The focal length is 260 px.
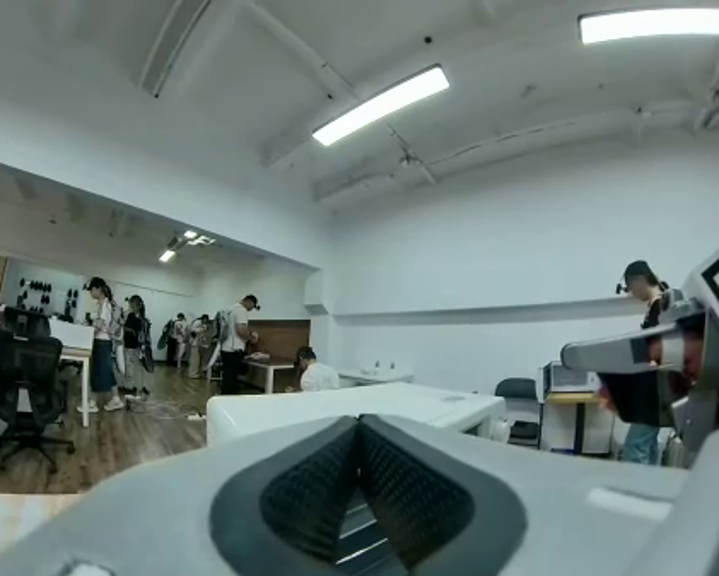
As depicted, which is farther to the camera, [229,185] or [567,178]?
[229,185]

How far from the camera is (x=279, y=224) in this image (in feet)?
10.45

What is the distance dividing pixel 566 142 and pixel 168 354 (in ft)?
24.94

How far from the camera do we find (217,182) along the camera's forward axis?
253.2 cm

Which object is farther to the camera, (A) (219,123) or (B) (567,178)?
(A) (219,123)

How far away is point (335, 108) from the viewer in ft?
7.67

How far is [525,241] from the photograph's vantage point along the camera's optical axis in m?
2.27

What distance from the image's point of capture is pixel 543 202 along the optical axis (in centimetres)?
217.8

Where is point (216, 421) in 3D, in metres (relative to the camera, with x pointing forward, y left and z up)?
(0.273, 0.178, -0.165)

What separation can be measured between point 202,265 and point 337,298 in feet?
12.23

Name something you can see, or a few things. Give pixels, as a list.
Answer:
- oven (376, 409)

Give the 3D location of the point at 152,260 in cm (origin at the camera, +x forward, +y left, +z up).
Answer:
(452.4, 431.5, 58.2)

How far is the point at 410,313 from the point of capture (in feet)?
9.82

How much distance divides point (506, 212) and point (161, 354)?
665.3cm

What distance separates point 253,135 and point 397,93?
1987mm

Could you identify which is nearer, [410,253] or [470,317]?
[470,317]

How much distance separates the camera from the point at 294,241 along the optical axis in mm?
3374

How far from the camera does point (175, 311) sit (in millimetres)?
4828
